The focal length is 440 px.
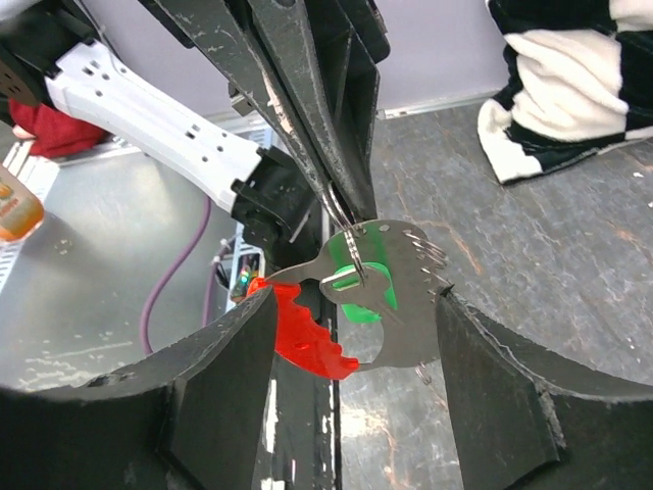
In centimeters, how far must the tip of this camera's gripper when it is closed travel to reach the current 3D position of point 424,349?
5.3

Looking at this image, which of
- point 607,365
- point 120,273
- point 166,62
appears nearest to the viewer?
point 607,365

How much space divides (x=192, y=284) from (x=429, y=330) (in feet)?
1.46

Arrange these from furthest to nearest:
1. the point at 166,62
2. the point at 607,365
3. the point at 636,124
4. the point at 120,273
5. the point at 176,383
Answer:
the point at 166,62
the point at 120,273
the point at 636,124
the point at 607,365
the point at 176,383

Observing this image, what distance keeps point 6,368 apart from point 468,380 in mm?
631

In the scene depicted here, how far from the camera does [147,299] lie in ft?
1.86

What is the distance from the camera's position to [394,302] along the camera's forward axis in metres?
0.17

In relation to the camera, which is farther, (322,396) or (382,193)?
(382,193)

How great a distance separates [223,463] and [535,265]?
1.499ft

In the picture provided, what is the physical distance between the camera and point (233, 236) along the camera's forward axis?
0.60 m

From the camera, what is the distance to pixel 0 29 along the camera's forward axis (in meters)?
0.40

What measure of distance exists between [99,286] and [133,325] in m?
0.09

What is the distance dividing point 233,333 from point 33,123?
0.87 metres

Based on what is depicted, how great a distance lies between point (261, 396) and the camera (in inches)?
4.90

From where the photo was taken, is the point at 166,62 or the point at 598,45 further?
the point at 166,62

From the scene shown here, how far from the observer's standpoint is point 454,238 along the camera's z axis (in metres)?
0.52

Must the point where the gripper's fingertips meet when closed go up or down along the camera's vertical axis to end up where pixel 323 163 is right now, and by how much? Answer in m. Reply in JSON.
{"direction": "up", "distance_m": 0.046}

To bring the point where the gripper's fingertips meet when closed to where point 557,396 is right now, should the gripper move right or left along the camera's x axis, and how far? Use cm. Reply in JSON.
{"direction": "right", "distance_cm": 2.2}

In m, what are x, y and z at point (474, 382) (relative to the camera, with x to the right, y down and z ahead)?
(0.033, 0.031, 0.096)

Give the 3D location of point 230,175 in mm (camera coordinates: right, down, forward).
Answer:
(-91, -67, 430)

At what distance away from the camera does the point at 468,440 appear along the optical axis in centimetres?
10.0

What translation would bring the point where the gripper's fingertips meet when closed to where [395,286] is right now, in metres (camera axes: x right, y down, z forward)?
(0.017, -0.002, 0.018)

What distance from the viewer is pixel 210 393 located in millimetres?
84

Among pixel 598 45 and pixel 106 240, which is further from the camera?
pixel 106 240

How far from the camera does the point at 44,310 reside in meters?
0.60

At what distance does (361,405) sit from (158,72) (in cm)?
58.6

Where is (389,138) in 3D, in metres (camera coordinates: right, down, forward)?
(0.093, -0.156, 0.641)
